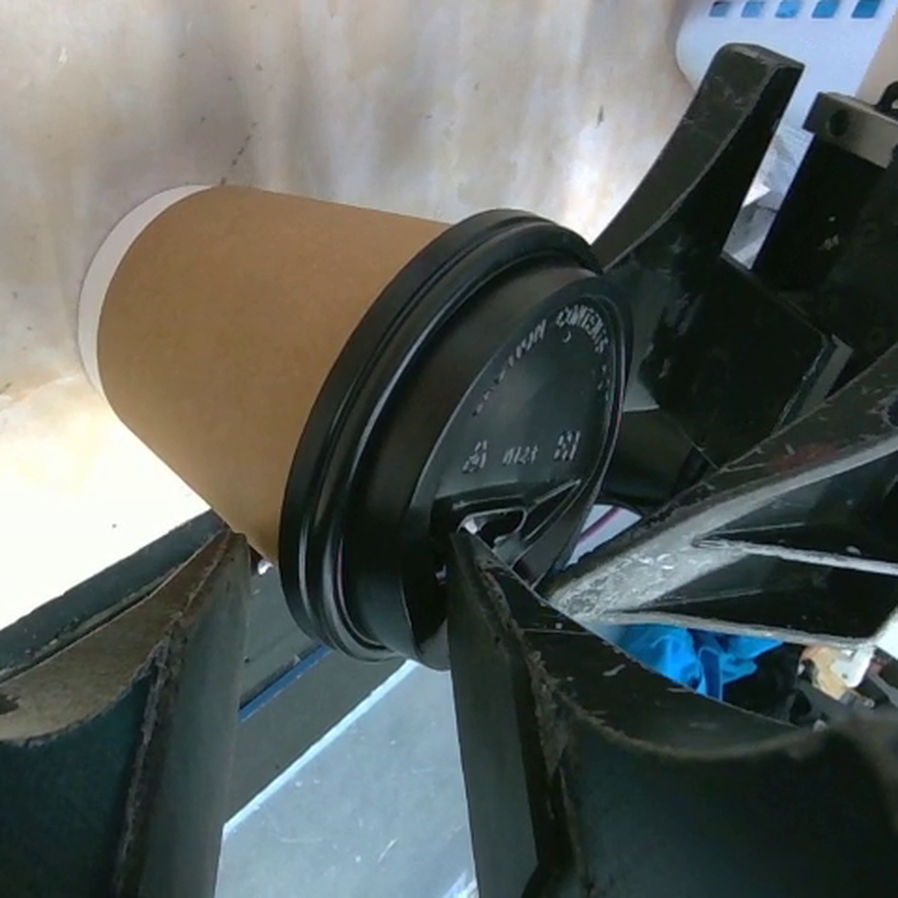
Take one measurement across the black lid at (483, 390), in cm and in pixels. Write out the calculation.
Actual size ≈ 8.2 cm
Edge pixels: (352, 654), (564, 229)
Size in pixels = √((564 - 352)² + (654 - 229)²) = 475 px
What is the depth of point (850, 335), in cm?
18.4
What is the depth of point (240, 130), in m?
0.195
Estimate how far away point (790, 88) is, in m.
0.190
